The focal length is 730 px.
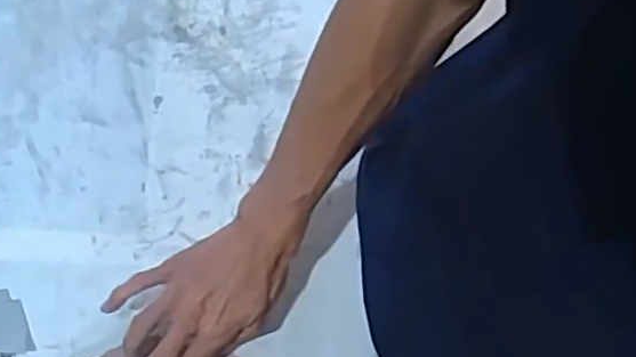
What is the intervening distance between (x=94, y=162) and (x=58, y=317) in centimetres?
14.7

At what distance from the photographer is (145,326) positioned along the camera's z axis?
57.2cm

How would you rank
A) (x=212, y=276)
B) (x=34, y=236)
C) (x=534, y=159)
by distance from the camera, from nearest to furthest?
1. (x=534, y=159)
2. (x=212, y=276)
3. (x=34, y=236)

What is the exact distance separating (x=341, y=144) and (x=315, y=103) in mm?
34

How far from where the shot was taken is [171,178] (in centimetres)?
66.7

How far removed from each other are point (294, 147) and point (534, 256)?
202mm

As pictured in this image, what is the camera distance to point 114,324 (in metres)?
0.618

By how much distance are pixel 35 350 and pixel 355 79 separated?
364 mm

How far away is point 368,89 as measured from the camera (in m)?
0.474

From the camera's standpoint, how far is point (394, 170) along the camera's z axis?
0.536 meters

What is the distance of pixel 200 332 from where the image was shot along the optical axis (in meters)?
0.559

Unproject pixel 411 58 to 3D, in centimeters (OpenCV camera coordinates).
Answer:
(5.4, -7.2, 46.6)

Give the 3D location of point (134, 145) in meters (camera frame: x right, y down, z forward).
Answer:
(-0.172, -0.032, 0.671)

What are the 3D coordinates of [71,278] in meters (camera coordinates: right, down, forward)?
(-0.219, 0.089, 0.622)

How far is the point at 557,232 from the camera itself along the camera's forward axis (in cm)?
34.8

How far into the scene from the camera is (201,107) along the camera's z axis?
690 mm

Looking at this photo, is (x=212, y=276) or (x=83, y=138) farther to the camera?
(x=83, y=138)

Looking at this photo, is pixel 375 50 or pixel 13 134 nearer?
pixel 375 50

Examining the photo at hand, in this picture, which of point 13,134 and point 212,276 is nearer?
point 212,276

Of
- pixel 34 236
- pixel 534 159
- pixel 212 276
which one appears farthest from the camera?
pixel 34 236

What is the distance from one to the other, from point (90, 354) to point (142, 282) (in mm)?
96

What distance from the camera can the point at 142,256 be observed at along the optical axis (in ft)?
2.101

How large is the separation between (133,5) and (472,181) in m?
0.433
